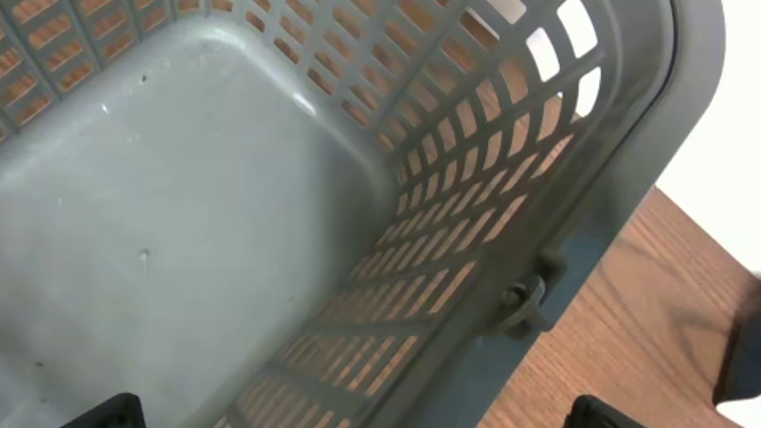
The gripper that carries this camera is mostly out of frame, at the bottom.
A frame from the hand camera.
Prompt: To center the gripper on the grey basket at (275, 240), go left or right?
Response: The grey basket at (275, 240) is positioned to the gripper's left.

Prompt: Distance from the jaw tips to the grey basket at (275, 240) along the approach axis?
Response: Along the tool axis, the grey basket at (275, 240) sits beyond the tool tip by 27.7 centimetres.

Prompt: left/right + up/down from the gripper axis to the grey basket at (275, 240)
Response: Aligning the claw with the grey basket at (275, 240) in the end effector's frame takes 5.8 centimetres to the left and 9.7 centimetres down.

